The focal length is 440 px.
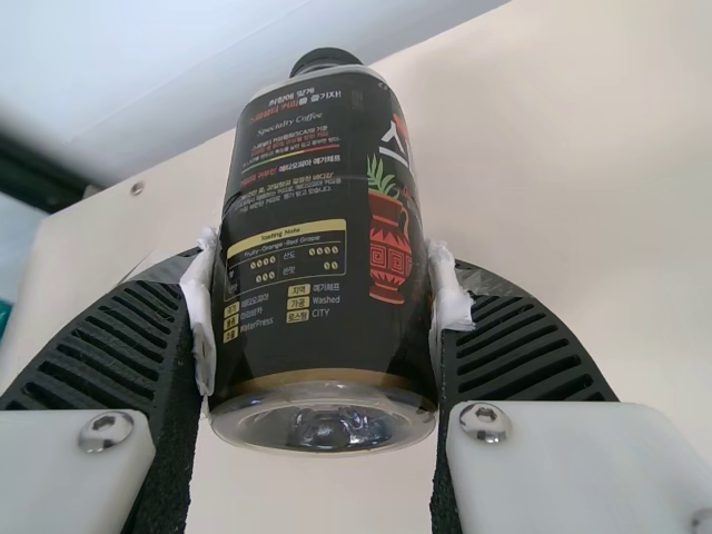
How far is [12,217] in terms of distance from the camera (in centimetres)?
57.2

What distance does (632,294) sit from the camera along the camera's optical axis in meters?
0.175

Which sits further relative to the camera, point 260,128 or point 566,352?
point 260,128

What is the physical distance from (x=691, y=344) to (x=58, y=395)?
0.638ft

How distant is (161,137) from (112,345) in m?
0.413

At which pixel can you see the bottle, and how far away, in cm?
[324, 223], 9.9 cm

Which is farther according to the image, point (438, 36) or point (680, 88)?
point (438, 36)

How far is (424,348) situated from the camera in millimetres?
97

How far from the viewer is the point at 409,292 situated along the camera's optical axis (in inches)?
3.92

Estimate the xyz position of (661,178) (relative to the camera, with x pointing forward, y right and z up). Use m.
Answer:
(0.185, 0.130, 0.038)

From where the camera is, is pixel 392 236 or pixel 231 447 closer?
pixel 392 236

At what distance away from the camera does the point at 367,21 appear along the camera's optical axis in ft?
1.069

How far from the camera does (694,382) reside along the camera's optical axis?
0.511 feet

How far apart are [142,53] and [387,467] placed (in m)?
0.360

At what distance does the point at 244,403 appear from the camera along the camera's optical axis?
0.292 ft

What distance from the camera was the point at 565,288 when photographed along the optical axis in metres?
0.188

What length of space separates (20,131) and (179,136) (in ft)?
0.509

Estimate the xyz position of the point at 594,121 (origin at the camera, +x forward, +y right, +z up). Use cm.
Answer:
(20.8, 11.4, 7.0)
